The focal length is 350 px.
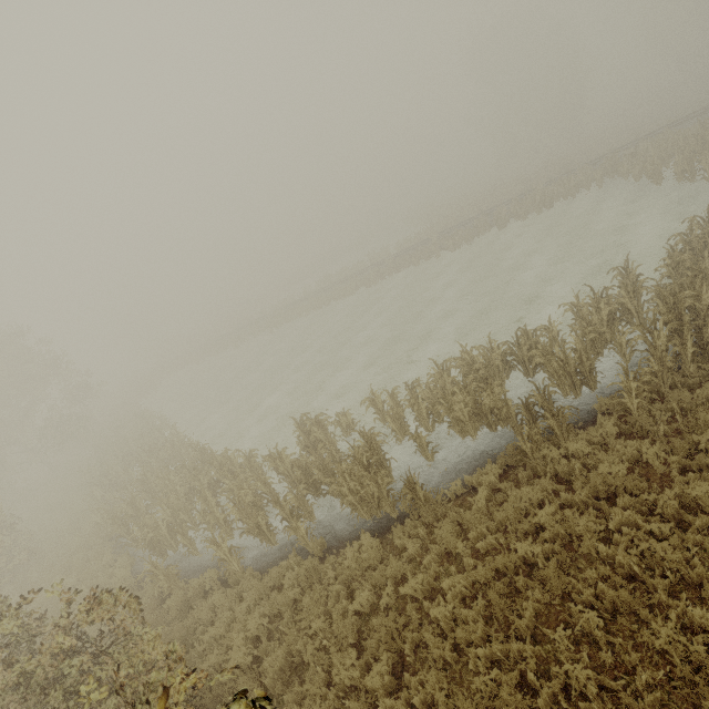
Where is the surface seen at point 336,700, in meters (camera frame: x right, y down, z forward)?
(-0.31, 5.94, 6.08)

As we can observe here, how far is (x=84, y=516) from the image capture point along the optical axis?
17.8m

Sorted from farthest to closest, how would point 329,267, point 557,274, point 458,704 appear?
point 329,267, point 557,274, point 458,704

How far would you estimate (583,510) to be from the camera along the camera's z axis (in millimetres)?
7059

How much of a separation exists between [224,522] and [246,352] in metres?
27.9

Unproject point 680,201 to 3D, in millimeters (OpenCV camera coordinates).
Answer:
(16594, -7804, 18031)

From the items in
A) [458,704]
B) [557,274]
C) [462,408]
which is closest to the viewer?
[458,704]

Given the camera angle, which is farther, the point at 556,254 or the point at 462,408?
the point at 556,254

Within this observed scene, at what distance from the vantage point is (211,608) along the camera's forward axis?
9.32 m

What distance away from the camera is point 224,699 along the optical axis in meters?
6.81

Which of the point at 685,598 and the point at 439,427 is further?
the point at 439,427

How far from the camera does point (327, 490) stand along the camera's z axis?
10.8 meters

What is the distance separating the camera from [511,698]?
5.01 metres

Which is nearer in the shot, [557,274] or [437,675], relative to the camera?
[437,675]

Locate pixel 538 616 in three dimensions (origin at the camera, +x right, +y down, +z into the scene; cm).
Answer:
(312, 443, 600)

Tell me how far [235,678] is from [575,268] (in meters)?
20.4

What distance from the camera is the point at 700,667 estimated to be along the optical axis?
471cm
